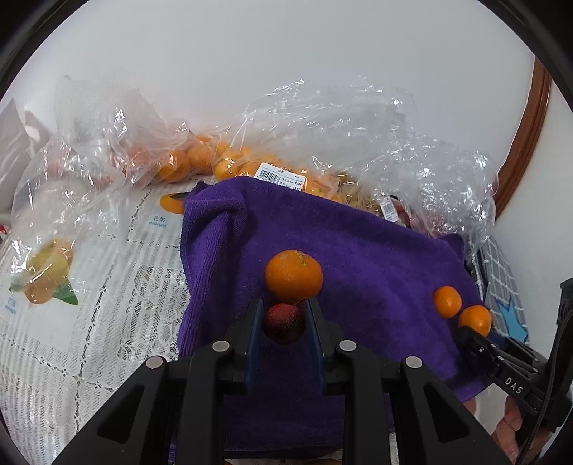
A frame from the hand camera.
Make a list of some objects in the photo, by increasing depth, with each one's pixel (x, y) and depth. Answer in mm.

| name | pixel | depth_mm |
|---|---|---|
| orange fruit | [293, 276] | 144 |
| orange fruit | [447, 302] | 189 |
| orange fruit | [176, 167] | 210 |
| purple towel | [381, 277] | 217 |
| orange fruit | [226, 168] | 241 |
| orange fruit | [220, 146] | 241 |
| orange fruit | [199, 155] | 243 |
| orange fruit | [250, 169] | 245 |
| orange fruit | [245, 151] | 248 |
| orange fruit | [311, 186] | 248 |
| orange fruit | [272, 159] | 257 |
| clear plastic bag | [309, 131] | 269 |
| clear plastic bag | [442, 188] | 284 |

